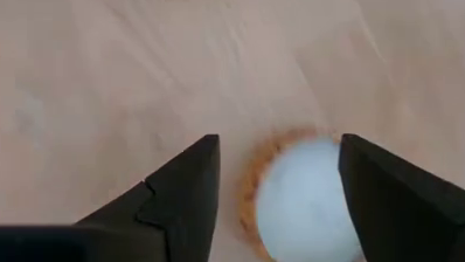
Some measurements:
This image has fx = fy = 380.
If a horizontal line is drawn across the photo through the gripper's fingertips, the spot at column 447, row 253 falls below it.
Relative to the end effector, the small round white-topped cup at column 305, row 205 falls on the right.
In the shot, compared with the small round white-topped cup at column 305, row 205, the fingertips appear higher.
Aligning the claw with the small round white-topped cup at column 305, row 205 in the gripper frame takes 2 cm right and 4 cm down.
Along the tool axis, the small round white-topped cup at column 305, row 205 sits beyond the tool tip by 3 cm.
